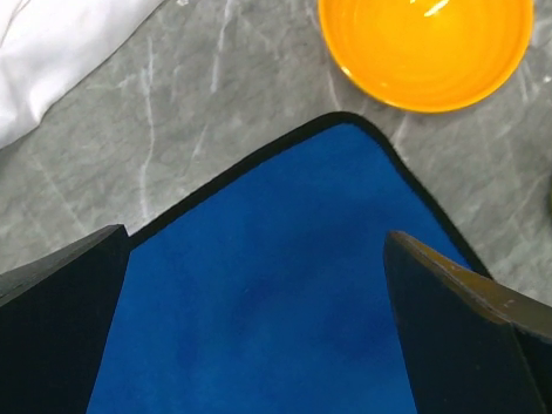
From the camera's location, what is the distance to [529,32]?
0.854 feet

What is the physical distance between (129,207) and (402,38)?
0.686ft

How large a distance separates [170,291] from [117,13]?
0.596 feet

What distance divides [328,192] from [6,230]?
0.693 ft

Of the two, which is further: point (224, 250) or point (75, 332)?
point (224, 250)

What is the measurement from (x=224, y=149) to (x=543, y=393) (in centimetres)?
25.8

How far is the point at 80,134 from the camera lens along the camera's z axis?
11.81 inches

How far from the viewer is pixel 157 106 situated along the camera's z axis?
0.30 m

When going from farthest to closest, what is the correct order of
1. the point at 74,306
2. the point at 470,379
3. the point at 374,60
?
the point at 374,60 → the point at 74,306 → the point at 470,379

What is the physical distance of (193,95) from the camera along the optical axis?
304 mm

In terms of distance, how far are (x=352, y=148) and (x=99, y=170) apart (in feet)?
0.55

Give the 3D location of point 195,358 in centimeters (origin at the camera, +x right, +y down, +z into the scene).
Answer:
(-5.1, 9.5, 29.2)

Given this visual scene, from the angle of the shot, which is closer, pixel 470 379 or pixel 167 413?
pixel 470 379

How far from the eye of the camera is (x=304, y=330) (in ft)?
0.97

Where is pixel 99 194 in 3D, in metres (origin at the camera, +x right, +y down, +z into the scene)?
(-0.116, -0.009, 0.299)

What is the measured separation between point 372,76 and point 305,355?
0.590 feet

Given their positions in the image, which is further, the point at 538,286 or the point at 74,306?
the point at 538,286

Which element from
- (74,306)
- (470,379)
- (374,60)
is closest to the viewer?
(470,379)

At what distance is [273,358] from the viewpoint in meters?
0.29

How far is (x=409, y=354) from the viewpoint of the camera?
12.3 cm

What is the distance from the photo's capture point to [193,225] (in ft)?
0.97

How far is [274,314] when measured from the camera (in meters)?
0.29

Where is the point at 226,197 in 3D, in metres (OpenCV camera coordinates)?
(-0.032, -0.006, 0.297)
